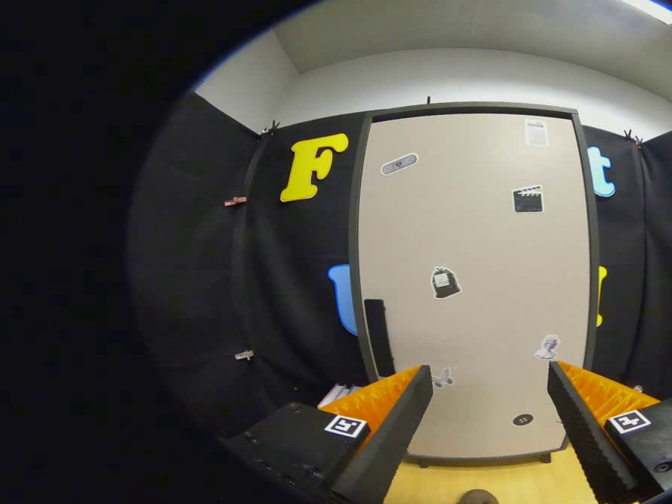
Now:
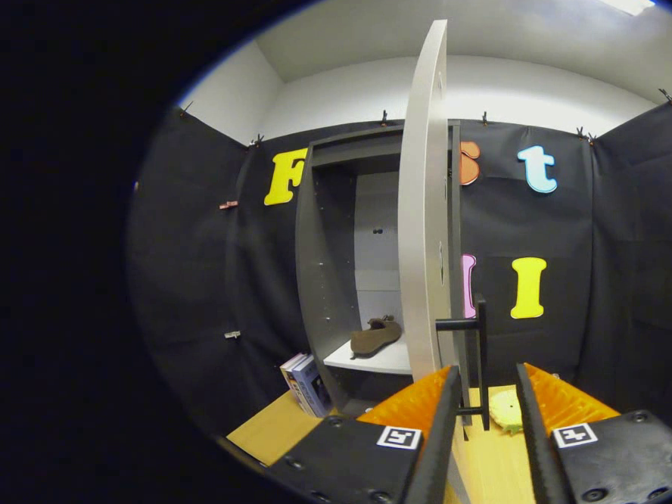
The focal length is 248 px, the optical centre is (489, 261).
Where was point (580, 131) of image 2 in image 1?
[628, 133]
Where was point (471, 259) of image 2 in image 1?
hidden
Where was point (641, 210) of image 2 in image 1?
out of view
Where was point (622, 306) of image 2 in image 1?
out of view
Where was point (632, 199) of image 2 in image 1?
out of view
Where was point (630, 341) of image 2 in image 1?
out of view
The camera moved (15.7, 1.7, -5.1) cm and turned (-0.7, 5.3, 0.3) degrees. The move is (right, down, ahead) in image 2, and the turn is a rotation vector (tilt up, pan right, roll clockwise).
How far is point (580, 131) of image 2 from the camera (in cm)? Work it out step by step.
Same point in image 1: (628, 133)
Lens distortion: too large to triangulate
Depth by eye ≈ 116.4 cm
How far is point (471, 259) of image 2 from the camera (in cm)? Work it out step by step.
Same point in image 1: hidden, so can't triangulate
Depth by eye ≈ 108.3 cm
